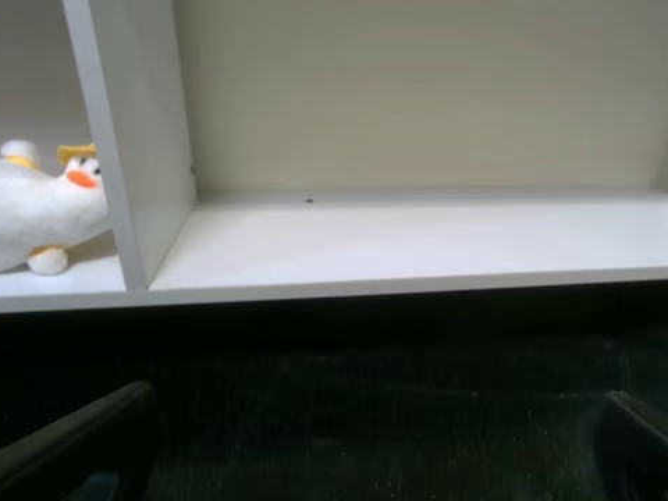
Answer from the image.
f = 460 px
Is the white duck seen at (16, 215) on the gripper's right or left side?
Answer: Left.
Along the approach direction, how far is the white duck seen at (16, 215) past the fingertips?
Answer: 7.2 inches.
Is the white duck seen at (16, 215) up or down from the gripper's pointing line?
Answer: Down.
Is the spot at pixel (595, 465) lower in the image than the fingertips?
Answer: Yes.
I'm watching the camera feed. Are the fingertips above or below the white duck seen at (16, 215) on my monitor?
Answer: Below.
